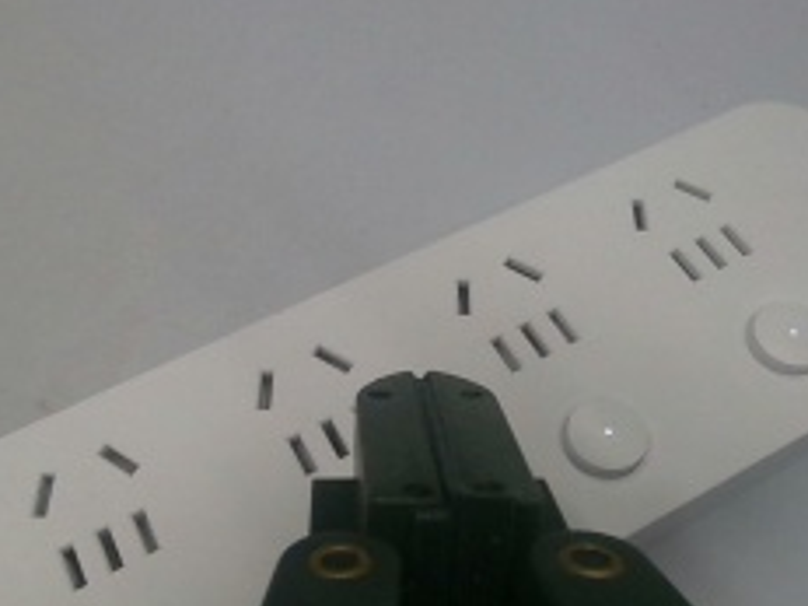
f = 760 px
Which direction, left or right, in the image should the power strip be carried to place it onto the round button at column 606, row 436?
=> right
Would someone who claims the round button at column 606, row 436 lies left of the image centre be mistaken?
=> yes
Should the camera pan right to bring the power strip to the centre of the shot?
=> no
